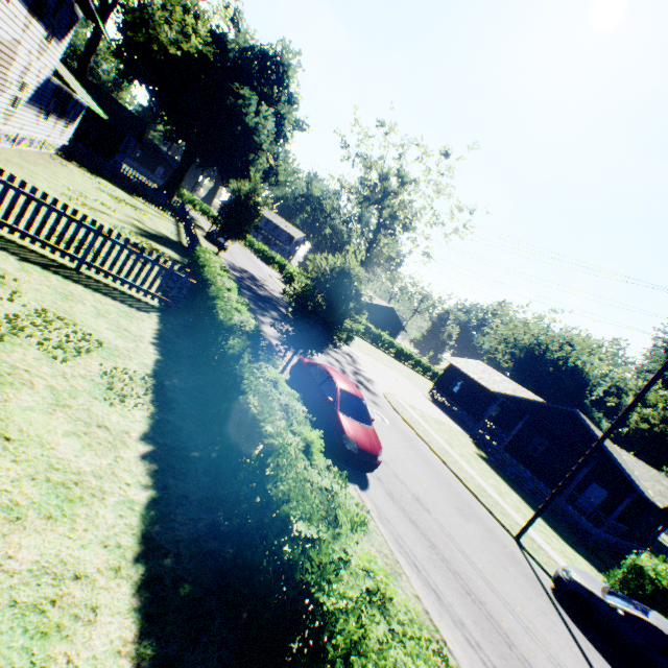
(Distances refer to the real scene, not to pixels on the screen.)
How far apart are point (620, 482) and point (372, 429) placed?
25391 millimetres

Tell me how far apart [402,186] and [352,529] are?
36219 millimetres

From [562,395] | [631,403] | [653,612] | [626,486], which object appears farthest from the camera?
[562,395]

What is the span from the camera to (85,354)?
6918 millimetres

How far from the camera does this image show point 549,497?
42.7 feet

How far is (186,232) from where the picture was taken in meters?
30.2

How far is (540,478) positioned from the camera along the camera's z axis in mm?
26109

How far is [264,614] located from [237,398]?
347cm

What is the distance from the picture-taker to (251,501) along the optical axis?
475 centimetres

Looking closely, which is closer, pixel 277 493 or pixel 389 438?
pixel 277 493

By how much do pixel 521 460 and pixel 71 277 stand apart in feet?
108

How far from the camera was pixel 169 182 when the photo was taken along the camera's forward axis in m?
48.7

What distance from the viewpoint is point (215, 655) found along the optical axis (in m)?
3.73

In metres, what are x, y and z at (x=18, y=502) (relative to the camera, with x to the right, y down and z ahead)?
(-3.65, 1.95, 3.86)

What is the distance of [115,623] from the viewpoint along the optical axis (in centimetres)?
345

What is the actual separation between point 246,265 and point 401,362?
28707 millimetres

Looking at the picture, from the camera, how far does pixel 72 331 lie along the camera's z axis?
287 inches

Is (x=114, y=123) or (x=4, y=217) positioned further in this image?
(x=114, y=123)

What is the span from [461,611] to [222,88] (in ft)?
173

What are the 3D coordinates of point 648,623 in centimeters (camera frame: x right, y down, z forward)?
(891, 820, 945)

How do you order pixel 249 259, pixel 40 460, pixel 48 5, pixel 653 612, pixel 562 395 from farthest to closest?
pixel 562 395, pixel 249 259, pixel 48 5, pixel 653 612, pixel 40 460

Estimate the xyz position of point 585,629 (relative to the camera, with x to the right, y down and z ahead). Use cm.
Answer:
(757, 892, 1007)
